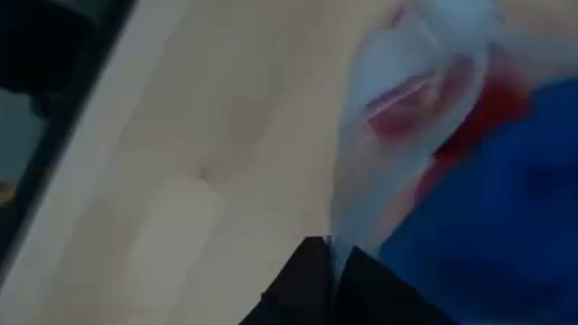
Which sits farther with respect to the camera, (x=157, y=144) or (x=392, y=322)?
(x=157, y=144)

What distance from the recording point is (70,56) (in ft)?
1.019

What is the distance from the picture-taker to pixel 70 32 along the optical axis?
0.312 m

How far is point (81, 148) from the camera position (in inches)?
12.09

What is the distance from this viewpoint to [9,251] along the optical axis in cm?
29.8

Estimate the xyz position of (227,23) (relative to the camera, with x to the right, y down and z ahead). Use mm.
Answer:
(-40, -89, 300)

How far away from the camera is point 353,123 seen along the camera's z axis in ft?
0.941

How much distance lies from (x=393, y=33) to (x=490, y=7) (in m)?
0.059

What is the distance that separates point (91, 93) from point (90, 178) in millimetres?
57

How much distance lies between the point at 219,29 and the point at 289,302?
0.847 ft

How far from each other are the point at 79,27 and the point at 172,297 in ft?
0.625

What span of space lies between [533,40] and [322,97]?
5.06 inches

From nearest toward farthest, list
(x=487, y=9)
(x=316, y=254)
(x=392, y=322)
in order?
(x=392, y=322) < (x=316, y=254) < (x=487, y=9)

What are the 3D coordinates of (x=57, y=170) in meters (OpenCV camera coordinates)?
(-0.154, 0.005, 0.305)

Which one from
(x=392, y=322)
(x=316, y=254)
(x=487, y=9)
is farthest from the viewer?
(x=487, y=9)

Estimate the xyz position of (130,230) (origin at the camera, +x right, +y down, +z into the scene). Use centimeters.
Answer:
(-10.4, 4.5, 30.1)

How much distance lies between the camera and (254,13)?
298 millimetres

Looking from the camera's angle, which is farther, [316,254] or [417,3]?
[417,3]

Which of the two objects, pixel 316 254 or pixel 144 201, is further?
pixel 144 201

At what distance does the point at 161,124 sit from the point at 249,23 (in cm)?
8.7

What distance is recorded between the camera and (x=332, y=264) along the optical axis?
0.087m

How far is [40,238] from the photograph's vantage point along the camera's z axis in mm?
302

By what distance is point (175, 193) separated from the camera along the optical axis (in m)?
0.300
